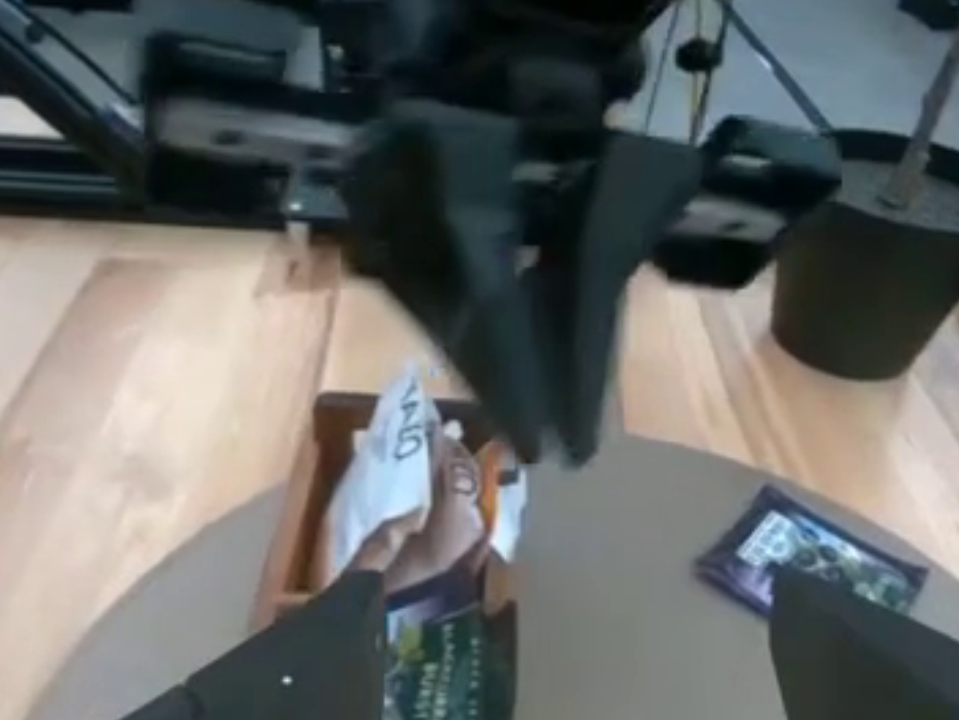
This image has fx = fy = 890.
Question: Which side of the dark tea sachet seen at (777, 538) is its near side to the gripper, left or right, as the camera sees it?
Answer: left

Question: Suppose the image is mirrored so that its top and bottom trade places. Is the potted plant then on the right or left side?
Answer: right

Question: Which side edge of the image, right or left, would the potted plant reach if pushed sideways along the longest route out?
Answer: left

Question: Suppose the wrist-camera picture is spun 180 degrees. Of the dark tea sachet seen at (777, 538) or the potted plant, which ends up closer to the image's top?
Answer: the dark tea sachet

